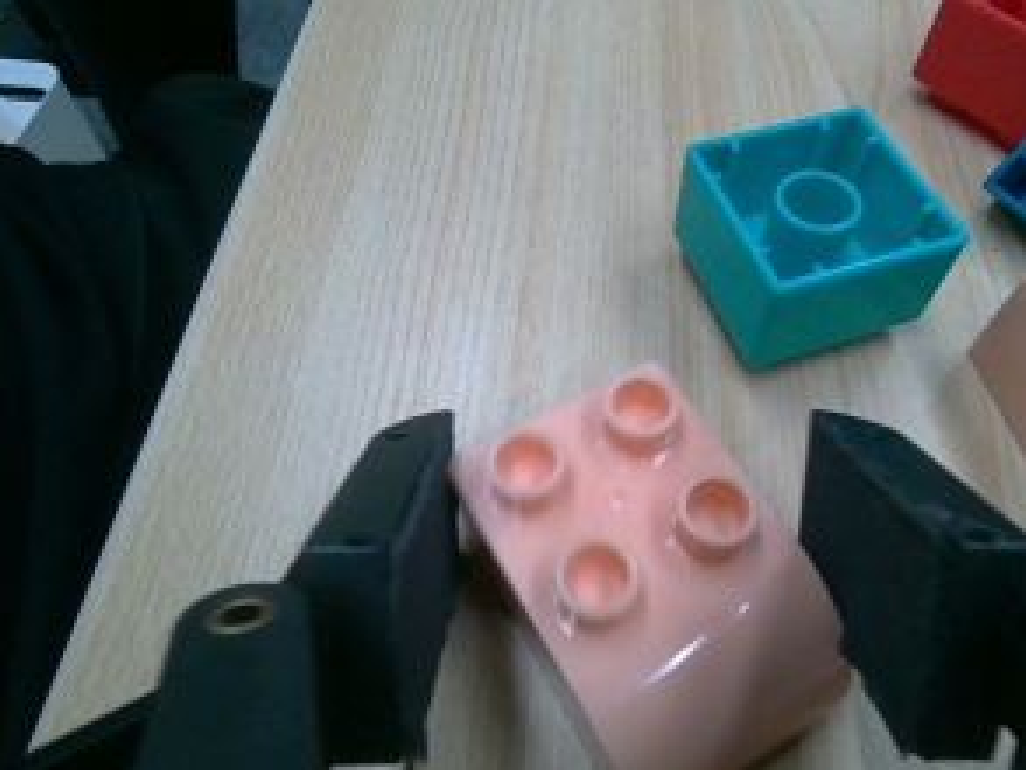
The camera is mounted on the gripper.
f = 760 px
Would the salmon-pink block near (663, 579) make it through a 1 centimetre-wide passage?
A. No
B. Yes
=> A
